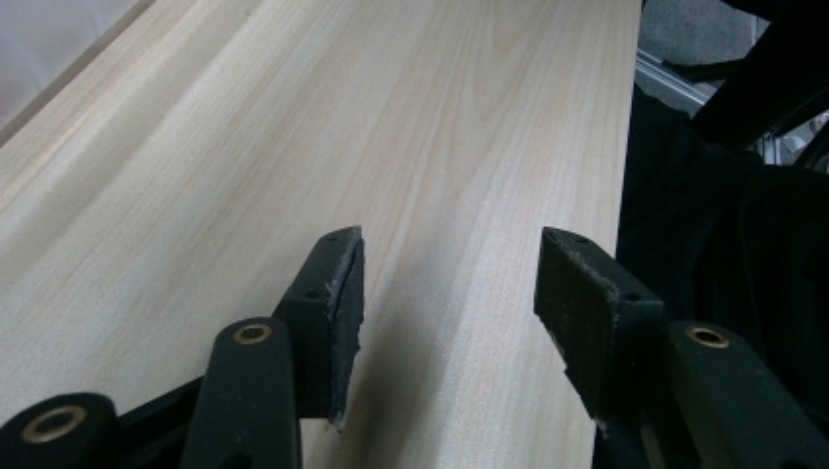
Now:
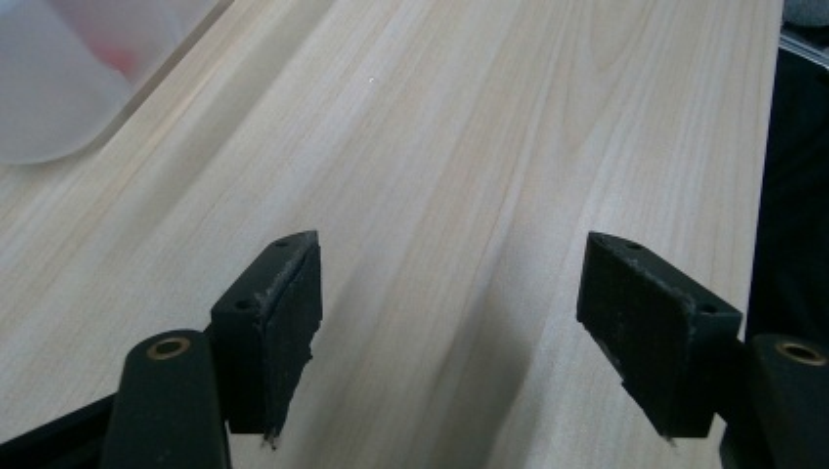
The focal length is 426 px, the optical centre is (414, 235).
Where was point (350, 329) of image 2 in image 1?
hidden
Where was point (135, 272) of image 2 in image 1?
out of view
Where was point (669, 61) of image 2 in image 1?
[543, 112]
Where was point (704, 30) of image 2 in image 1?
[573, 84]
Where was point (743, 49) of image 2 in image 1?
[605, 103]
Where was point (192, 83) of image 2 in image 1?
[61, 128]
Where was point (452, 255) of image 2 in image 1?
hidden
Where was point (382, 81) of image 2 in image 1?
[272, 128]
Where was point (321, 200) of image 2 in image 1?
[205, 251]
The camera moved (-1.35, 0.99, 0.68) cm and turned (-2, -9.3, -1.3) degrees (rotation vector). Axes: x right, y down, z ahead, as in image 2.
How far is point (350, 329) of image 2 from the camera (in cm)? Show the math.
Match in image 1: hidden, so can't triangulate
Estimated depth ≈ 11.9 cm
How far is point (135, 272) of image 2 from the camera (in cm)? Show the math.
Match in image 1: out of view, so can't triangulate
Estimated depth ≈ 11.7 cm
